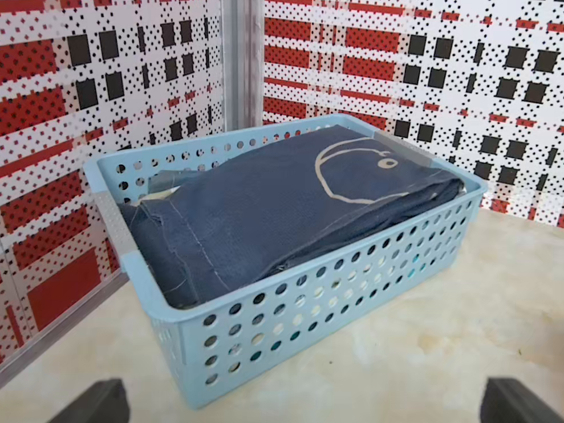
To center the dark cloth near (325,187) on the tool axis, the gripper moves 2 cm right and 6 cm down.
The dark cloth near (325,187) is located 23 cm from the end effector's fingertips.
